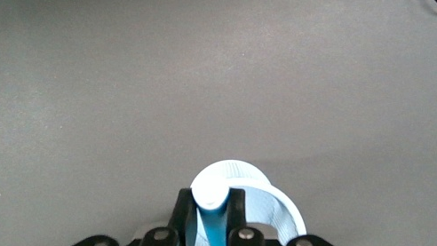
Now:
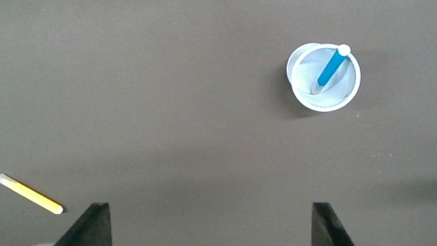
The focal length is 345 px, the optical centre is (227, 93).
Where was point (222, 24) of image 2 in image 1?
[64, 156]
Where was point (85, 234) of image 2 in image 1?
on the gripper
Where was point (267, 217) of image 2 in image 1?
out of view
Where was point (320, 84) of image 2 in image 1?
hidden
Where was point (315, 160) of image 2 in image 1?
out of view
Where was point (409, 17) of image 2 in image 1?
[366, 91]
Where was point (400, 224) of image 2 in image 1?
out of view
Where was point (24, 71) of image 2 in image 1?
out of view
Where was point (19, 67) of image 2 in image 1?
out of view
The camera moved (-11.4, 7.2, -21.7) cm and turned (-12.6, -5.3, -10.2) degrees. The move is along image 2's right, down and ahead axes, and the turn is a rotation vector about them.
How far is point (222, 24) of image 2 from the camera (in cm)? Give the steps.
In image 1: (64, 156)
Lens distortion: small
Corrected for the turn = (64, 156) rotated by (12.6, 5.3, 10.2) degrees = (101, 53)
Shift in x = 101 - 222 = -121 px
Pixels from centre = 101 - 227 = -126 px
Depth = (focal length * move right - pixels from centre * move ahead) / shift = (345 * (-11.4) - (-126) * (-21.7)) / (-121) = (-3933 - 2734.2) / (-121) = -6667.2 / (-121) = 55.1 cm
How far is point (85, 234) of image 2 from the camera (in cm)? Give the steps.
In image 1: it moves with the camera, so can't triangulate
Depth by eye: about 12.6 cm
